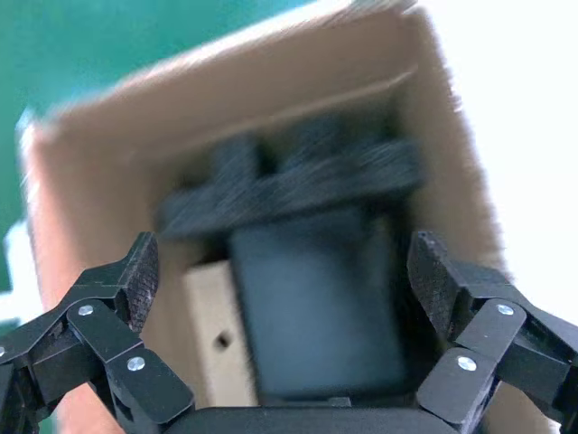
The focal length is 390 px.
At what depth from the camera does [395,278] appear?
446mm

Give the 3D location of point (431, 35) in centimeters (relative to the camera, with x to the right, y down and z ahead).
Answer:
(8.2, -10.6, 23.8)

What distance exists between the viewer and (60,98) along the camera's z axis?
18.02 inches

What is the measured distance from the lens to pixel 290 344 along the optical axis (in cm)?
44.0

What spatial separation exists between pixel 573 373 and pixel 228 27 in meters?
0.429

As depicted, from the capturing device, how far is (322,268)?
1.415 ft

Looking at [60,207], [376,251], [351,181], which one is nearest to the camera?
[60,207]

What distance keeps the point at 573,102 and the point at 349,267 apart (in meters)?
0.253

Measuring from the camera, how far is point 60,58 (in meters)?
0.454

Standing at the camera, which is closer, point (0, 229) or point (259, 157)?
point (259, 157)

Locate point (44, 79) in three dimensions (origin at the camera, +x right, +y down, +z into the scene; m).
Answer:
(-0.302, -0.171, 0.459)

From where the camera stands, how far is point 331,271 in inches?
16.97

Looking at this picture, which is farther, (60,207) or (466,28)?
(466,28)

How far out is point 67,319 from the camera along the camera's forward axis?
0.333 ft

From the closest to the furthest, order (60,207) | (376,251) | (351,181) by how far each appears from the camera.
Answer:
(60,207)
(351,181)
(376,251)

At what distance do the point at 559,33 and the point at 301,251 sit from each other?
30.9 cm

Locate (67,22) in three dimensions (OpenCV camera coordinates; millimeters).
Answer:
(-267, -235, 451)

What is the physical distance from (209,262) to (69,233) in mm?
209

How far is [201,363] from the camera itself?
435mm

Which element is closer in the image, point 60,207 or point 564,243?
point 60,207

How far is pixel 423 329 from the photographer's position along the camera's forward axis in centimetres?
47.0

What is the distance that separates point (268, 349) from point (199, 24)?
37.2 cm

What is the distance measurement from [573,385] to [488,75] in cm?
35.4
